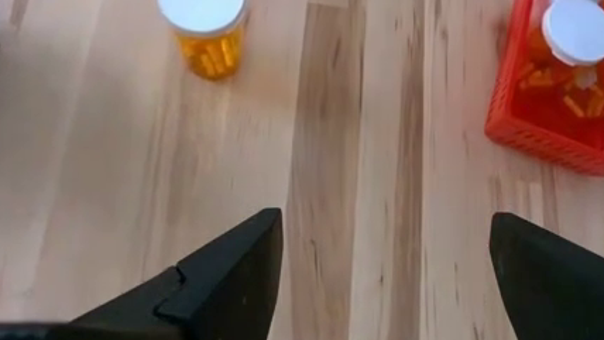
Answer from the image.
Compute the depth of pixel <408, 69> in camera coordinates. Reply in plain English.
From the viewpoint of this photo, pixel <408, 69> is 31.9 cm away.
Let me check the distance from pixel <408, 69> to pixel <48, 134>. Reply in plain English.
Taking depth into account, pixel <408, 69> and pixel <48, 134> are 23.4 cm apart.
Do you think pixel <41, 31> or pixel <590, 148> is closer to the camera? Reply in plain English.
Looking at pixel <41, 31> and pixel <590, 148>, the camera sits closer to pixel <590, 148>.
How far into the scene is pixel <48, 134>, counting from the camera? Reply in plain English.
The range from the camera to pixel <48, 134> is 28.9 cm.
need distance pixel <92, 146> to pixel <568, 339>
Reply in plain English.
Pixel <92, 146> and pixel <568, 339> are 27.8 cm apart.
